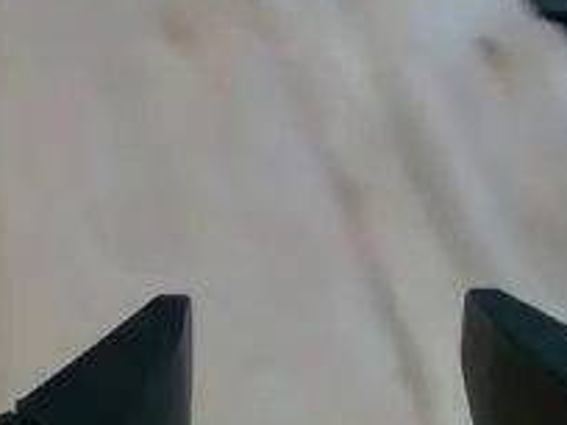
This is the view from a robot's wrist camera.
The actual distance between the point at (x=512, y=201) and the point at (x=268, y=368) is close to 18 cm.
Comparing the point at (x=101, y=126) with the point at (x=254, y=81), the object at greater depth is the point at (x=254, y=81).
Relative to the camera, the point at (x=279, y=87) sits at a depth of 40 cm.
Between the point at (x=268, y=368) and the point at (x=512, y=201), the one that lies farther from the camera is the point at (x=512, y=201).
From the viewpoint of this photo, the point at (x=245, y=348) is 30 cm away.
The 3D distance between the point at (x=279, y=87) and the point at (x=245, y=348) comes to 14 cm.
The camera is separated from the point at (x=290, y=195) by 36 cm.
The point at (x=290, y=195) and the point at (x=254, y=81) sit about 6 cm from each other.
